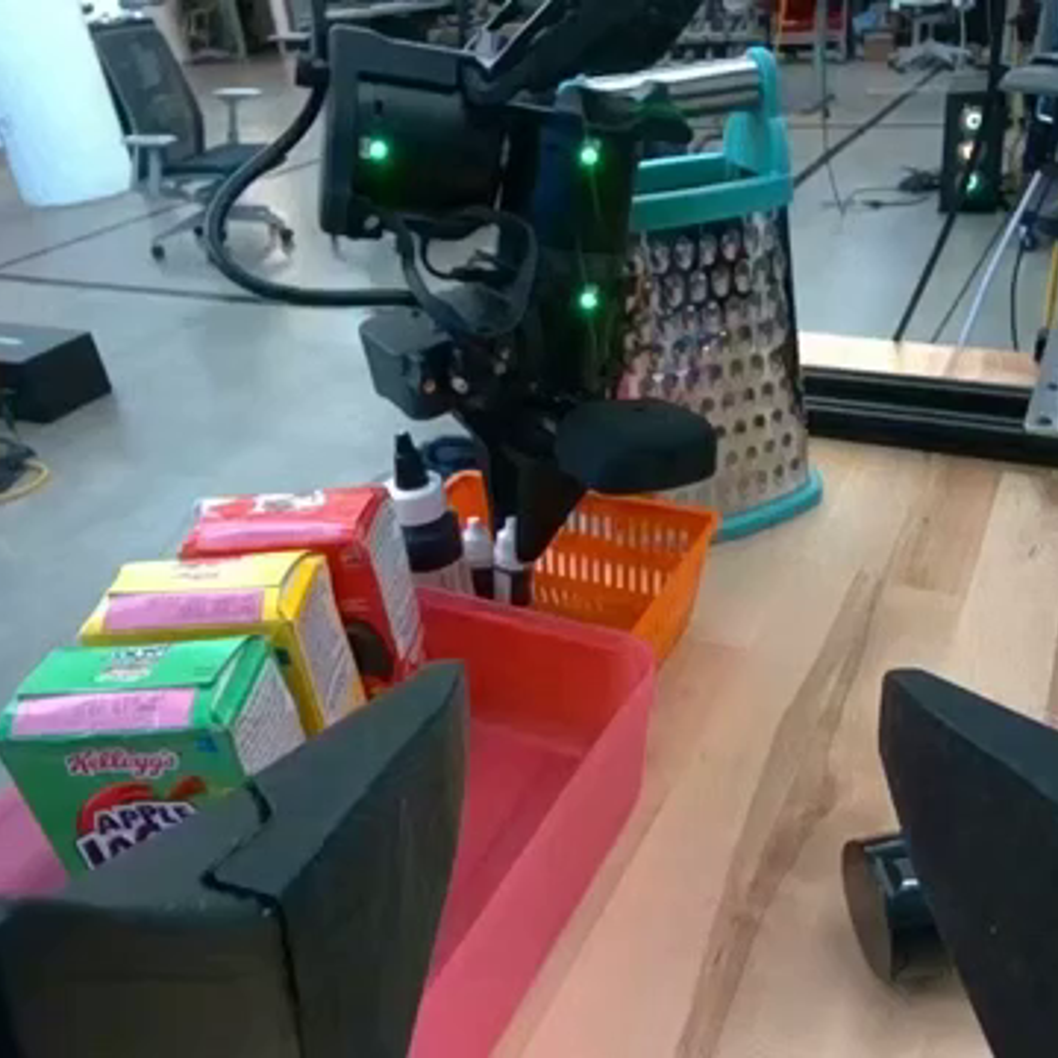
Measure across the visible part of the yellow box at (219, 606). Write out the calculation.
Actual size ≈ 8.6 cm
Opposite edges: (123, 567), (354, 662)
Apparent size = √((354 - 123)² + (662 - 567)²) = 250 px
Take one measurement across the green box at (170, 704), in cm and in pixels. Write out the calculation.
Actual size ≈ 8.2 cm
Opposite edges: (21, 790), (266, 650)
Apparent size = √((266 - 21)² + (790 - 650)²) = 282 px
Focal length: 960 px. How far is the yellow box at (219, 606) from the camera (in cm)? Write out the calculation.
Distance from the camera = focal length × actual size / apparent size = 960 × 8.6 / 250 = 33.0 cm
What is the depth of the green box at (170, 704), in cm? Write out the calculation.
Distance from the camera = focal length × actual size / apparent size = 960 × 8.2 / 282 = 27.9 cm
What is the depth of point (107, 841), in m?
0.293
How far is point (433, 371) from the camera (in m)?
0.380
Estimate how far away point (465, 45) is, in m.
0.383
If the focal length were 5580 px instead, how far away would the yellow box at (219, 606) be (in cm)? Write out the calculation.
Distance from the camera = focal length × actual size / apparent size = 5580 × 8.6 / 250 = 192.0 cm
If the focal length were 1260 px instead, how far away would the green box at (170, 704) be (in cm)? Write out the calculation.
Distance from the camera = focal length × actual size / apparent size = 1260 × 8.2 / 282 = 36.6 cm
